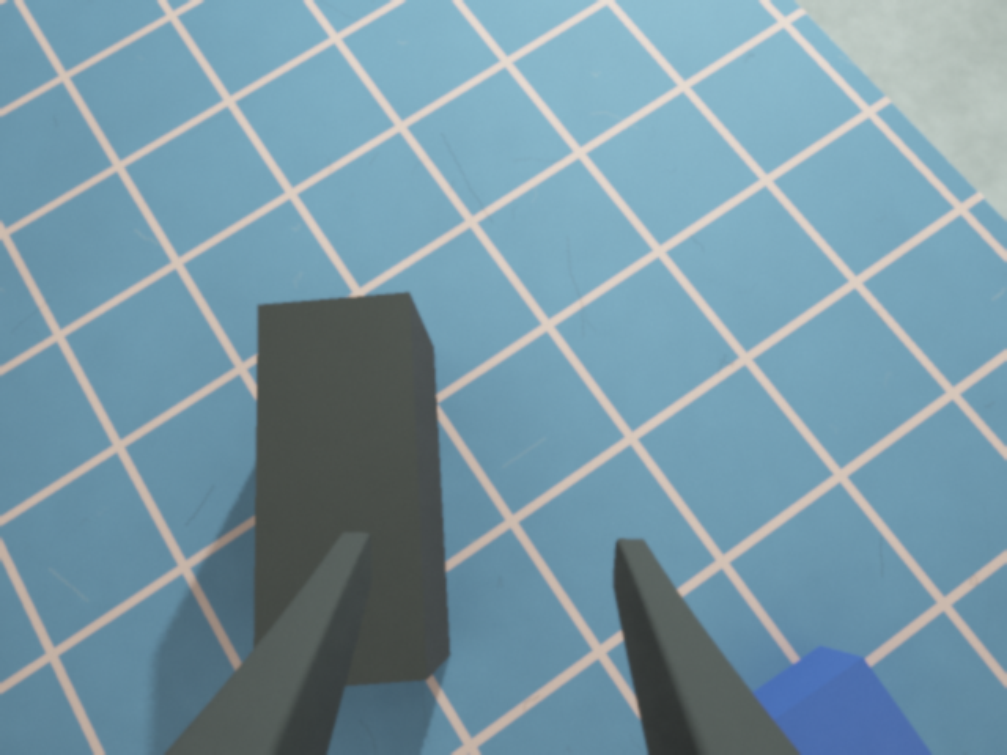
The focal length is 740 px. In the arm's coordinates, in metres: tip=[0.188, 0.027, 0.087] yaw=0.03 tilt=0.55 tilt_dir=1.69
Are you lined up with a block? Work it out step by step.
Block: at (353, 471)
Where the gripper would land: (514, 563)
Offset right in the picture ≈ -0.041 m
Offset up in the picture ≈ 0.022 m
Picture right, in the arm's axes = (cos(yaw), sin(yaw)) = (cos(0.03), sin(0.03)) = (1.000, 0.030)
Picture up, in the arm's axes = (-sin(yaw), cos(yaw)) = (-0.030, 1.000)
Move = offset right × picture right + offset up × picture up = -0.041 × (1.000, 0.030) + 0.022 × (-0.030, 1.000) = (-0.042, 0.021) m
Target = tip + move = (0.188, 0.027) + (-0.042, 0.021) = (0.146, 0.048) m
Distance to move = √((-0.042)² + 0.021²) = 0.047 m
Lined up (within 0.02 m)? 0.047 ≥ 0.02, so no
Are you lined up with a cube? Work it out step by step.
Cube: at (837, 708)
Where the gripper would land: (514, 563)
Offset right in the picture ≈ 0.086 m
Offset up in the picture ≈ -0.036 m
Picture right, in the arm's axes = (cos(yaw), sin(yaw)) = (cos(0.03), sin(0.03)) = (1.000, 0.030)
Picture up, in the arm's axes = (-sin(yaw), cos(yaw)) = (-0.030, 1.000)
Move = offset right × picture right + offset up × picture up = 0.086 × (1.000, 0.030) + (-0.036) × (-0.030, 1.000) = (0.087, -0.033) m
Target = tip + move = (0.188, 0.027) + (0.087, -0.033) = (0.275, -0.006) m
Distance to move = √(0.087² + (-0.033)²) = 0.093 m
Lined up (within 0.02 m)? 0.093 ≥ 0.02, so no
